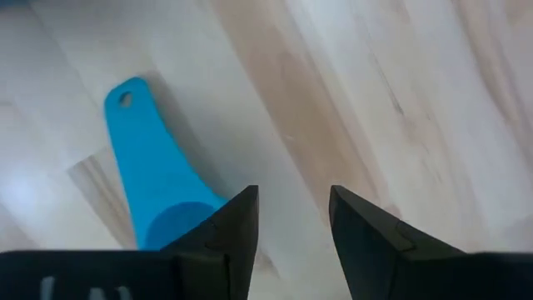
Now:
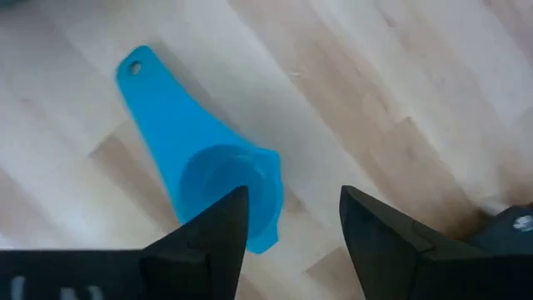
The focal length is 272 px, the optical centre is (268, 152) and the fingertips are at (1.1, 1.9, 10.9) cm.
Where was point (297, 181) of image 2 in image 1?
[270, 243]
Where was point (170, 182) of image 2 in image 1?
[139, 232]
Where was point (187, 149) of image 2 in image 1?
[162, 201]
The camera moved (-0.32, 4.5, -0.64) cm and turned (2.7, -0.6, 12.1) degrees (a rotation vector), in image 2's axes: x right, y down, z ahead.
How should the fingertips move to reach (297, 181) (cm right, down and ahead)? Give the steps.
Match in image 1: (270, 243)
Lens distortion: small
With the camera's turn undone = (270, 243) rotated by (-2.7, 0.6, -12.1) degrees = (294, 255)
Parallax in y = 255 - 181 = 74 px
Pixels from centre = 255 - 152 = 103 px
Depth = (focal length · move down - pixels from centre · move ahead) / parallax = (272 · 4.5 - 103 · (-0.64)) / 74 = (1224 - (-65.92)) / 74 = 1289.92 / 74 = 17.4 cm
Right of the camera = (x - centre x) · depth / focal length = (297 - 268) · 17.4 / 272 = 1.9 cm
Down from the camera = (y - centre y) · depth / focal length = (181 - 152) · 17.4 / 272 = 1.9 cm
From the fingertips = (right, down, depth) - fingertips = (1.9, 1.9, 17.4) - (1.1, 1.9, 10.9) = (0.8, 0.0, 6.5) cm
If I closed now, would that point be between the fingertips? no
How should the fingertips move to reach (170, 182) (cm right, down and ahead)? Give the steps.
Match in image 1: (139, 232)
Lens distortion: small
With the camera's turn undone = (139, 232) rotated by (-2.7, 0.6, -12.1) degrees = (161, 271)
Parallax in y = 271 - 182 = 89 px
Pixels from centre = 271 - 152 = 119 px
Depth = (focal length · move down - pixels from centre · move ahead) / parallax = (272 · 4.5 - 119 · (-0.64)) / 89 = (1224 - (-76.16)) / 89 = 1300.16 / 89 = 14.6 cm
Right of the camera = (x - centre x) · depth / focal length = (170 - 268) · 14.6 / 272 = -5.3 cm
Down from the camera = (y - centre y) · depth / focal length = (182 - 152) · 14.6 / 272 = 1.6 cm
From the fingertips = (right, down, depth) - fingertips = (-5.3, 1.6, 14.6) - (1.1, 1.9, 10.9) = (-6.4, -0.3, 3.7) cm
If I closed now, would that point be between the fingertips? no
